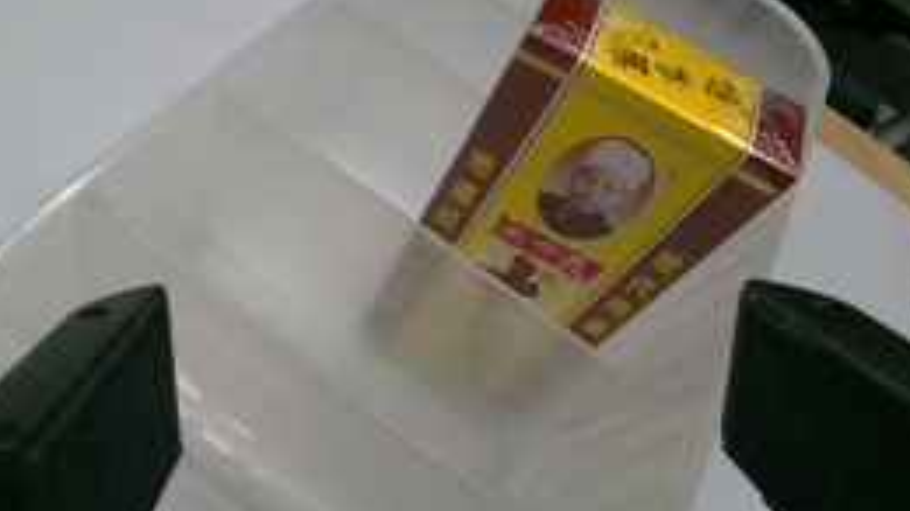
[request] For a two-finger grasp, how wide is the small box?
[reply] 5.8 centimeters
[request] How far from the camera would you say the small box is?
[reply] 15.7 centimeters
